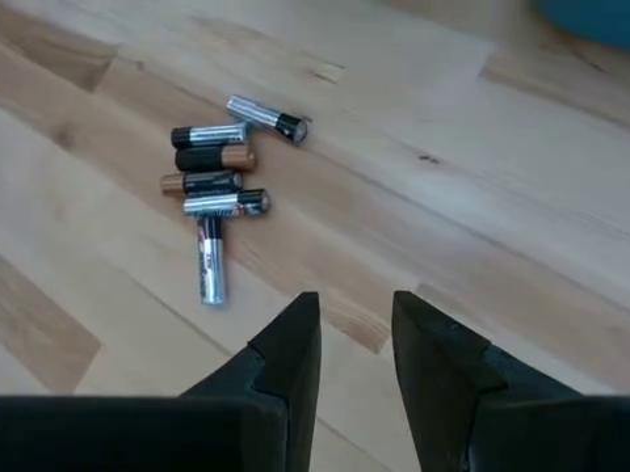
Q: Exercise: find the lateral displacement from the fingertips to the black-and-silver battery at <250, 112>. (in cm) Positive means left.
A: +4.8
Q: Along the approach axis only, how far from the fingertips to the black-and-copper battery at <218, 182> (cm)?
A: 14.4
Q: What is the up/down distance the TCP must travel in the tool frame to align with the black-and-silver battery at <250, 112> (cm)? Positive means down.
A: -3.9
Q: How far do I shift left or right to line up with the black-and-copper battery at <218, 182> (cm)? Count left as positive.
A: +6.5
Q: how far is the black-and-silver battery at <250, 112> in front of gripper along the direction its pointing
(in cm)
A: 16.3
